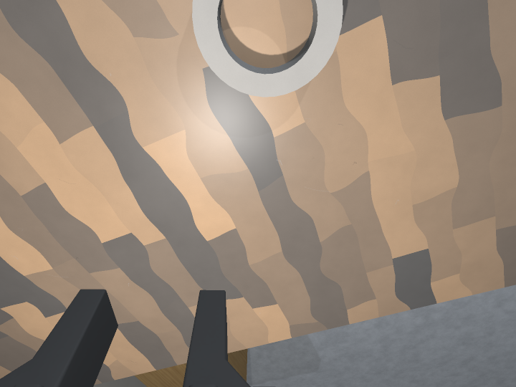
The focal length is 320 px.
- Along the line the hand is pointing, how far ahead of the fingertips does the roll of tape at (273, 76) lie?
- About 20.3 centimeters.
- What's the distance to the spot at pixel (159, 292) from the camera position?
- About 43.8 centimeters.
- Sighting down the gripper, is the roll of tape at (273, 76) within 3 centimeters of that line? Return a boolean.
- False
- the spot at pixel (375, 125) less than 13 centimeters from the end effector fingertips
Return a boolean.
- False
- How far does the hand have to reach forward to get level with the spot at pixel (52, 193)?
- About 23.0 centimeters.
- Relative to the hand, does the spot at pixel (52, 193) fall on the left or right?
- Left.
